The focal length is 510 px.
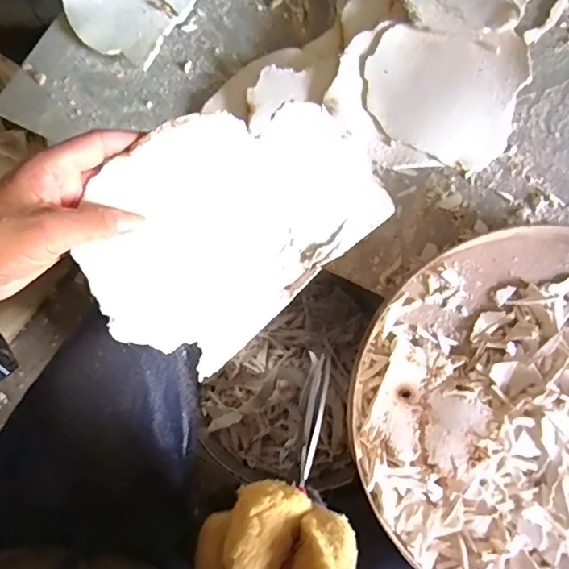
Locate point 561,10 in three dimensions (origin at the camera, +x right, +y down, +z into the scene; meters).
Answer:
(0.279, -0.277, 0.513)

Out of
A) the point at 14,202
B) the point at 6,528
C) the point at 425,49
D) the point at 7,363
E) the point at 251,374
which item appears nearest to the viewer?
the point at 14,202

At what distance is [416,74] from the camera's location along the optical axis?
452mm

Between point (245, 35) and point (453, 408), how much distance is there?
398 mm

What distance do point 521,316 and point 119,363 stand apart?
0.346m

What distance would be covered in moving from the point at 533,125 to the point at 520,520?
1.157ft

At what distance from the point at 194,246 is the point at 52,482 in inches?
9.22

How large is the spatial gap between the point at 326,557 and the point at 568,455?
0.245 m

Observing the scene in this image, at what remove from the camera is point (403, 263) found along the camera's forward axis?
452mm

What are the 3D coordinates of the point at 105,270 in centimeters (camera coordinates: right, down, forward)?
(-11.6, -0.9, 33.1)

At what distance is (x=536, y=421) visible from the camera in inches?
15.96

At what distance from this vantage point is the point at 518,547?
1.326ft

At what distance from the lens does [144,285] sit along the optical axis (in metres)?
0.336

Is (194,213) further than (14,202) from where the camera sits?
Yes

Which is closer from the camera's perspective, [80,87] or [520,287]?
[520,287]

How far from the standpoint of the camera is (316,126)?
0.326m

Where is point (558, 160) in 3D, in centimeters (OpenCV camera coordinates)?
(25.7, -11.6, 47.7)

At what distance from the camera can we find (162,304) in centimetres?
33.8

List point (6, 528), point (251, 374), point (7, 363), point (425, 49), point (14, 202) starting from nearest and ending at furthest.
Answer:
point (14, 202)
point (7, 363)
point (6, 528)
point (425, 49)
point (251, 374)

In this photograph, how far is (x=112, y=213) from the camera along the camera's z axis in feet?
1.039

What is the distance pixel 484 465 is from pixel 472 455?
0.019 metres

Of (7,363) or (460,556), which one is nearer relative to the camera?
(7,363)

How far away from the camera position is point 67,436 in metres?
0.423
